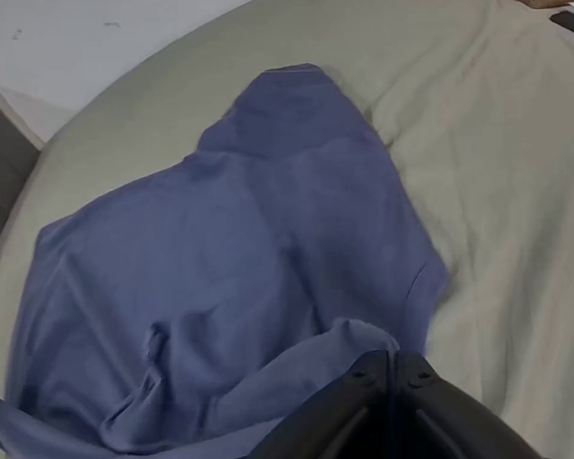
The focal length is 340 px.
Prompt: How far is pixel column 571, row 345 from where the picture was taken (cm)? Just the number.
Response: 14

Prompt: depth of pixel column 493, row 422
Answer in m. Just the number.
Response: 0.06

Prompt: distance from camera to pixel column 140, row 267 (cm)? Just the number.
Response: 36

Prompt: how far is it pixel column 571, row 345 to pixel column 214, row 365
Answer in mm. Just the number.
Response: 255

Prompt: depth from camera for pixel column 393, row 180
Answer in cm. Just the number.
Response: 26

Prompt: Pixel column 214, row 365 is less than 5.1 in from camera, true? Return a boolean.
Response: false

